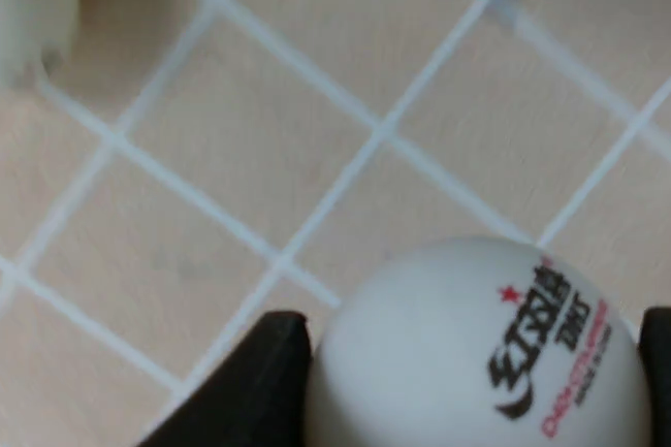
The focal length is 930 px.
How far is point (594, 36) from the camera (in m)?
0.219
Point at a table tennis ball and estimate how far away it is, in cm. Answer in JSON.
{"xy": [478, 394], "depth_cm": 9.6}
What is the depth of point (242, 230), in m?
0.223
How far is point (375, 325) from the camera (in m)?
0.103
